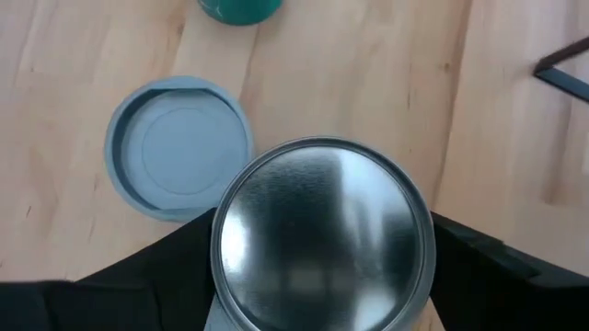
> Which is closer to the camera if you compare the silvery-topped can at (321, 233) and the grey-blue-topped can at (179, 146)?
Going with the silvery-topped can.
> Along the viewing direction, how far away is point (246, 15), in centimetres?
18.4 centimetres from the camera.
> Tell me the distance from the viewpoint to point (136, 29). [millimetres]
About 190 millimetres from the camera.
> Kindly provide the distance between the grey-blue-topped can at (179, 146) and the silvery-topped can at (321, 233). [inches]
About 3.2 inches apart.
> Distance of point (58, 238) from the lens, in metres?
Roughly 0.178 metres from the viewpoint.
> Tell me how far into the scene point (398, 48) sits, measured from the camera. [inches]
Looks like 7.8 inches.
